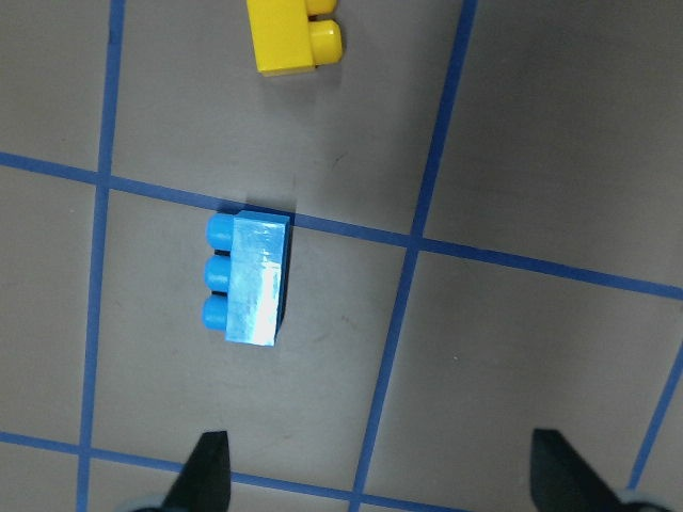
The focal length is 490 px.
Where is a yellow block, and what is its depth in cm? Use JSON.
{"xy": [292, 43], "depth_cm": 31.6}
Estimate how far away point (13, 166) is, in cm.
36.4
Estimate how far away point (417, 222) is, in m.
0.377
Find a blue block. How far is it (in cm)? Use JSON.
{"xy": [252, 274], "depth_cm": 35.2}
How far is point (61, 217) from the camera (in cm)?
37.3
